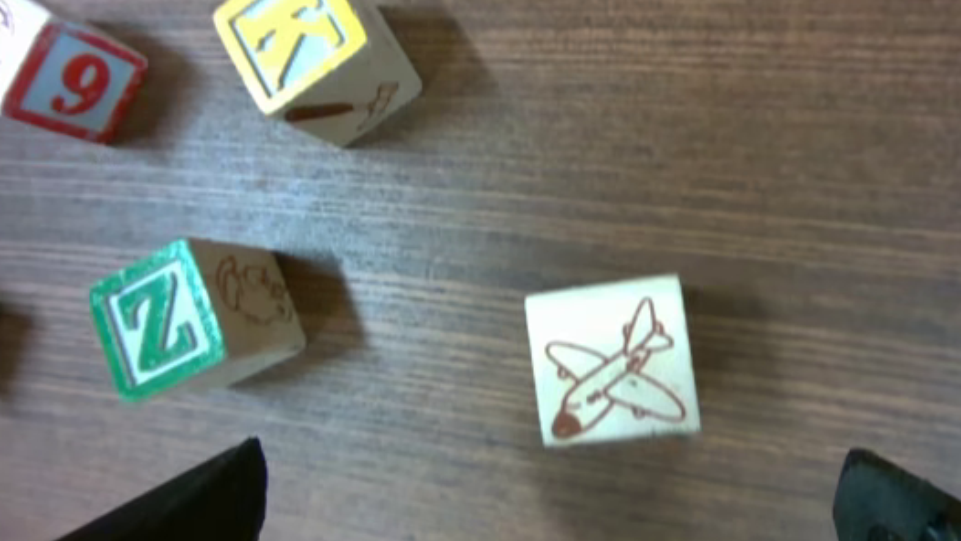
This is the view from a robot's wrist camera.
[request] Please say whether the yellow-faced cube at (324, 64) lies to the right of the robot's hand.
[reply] no
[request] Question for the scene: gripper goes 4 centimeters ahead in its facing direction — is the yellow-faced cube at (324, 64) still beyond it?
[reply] yes
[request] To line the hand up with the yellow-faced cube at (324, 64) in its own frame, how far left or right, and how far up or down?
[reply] 4.9 centimeters left / 5.7 centimeters up
